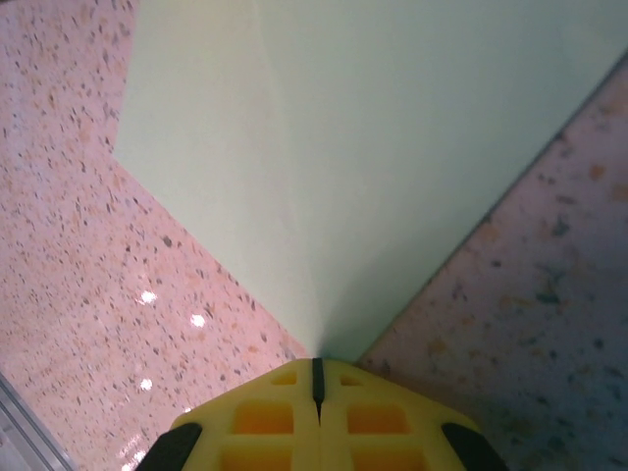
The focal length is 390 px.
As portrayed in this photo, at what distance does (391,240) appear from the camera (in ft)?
0.24

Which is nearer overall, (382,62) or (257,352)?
(382,62)

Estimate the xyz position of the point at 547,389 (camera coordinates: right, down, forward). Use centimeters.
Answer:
(4.0, 2.6, 6.6)

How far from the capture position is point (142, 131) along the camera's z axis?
10.7 cm

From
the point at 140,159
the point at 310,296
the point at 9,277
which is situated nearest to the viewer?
the point at 310,296

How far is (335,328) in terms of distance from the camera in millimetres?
87

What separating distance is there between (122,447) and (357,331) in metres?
0.16

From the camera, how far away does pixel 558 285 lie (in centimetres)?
6.1

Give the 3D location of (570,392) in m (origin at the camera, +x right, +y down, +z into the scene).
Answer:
(0.043, 0.026, 0.064)

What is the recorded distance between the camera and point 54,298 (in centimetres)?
17.6

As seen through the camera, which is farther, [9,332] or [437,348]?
[9,332]

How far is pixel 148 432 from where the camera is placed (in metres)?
0.16

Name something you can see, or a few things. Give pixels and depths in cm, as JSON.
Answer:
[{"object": "paper", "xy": [373, 147], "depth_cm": 7.0}]

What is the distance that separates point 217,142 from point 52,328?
0.522ft

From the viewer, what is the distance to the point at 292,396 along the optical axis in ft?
0.23

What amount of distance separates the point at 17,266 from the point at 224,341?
0.15 metres

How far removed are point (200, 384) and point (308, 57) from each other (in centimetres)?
10.5

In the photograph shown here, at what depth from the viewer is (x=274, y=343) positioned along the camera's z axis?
10.1cm
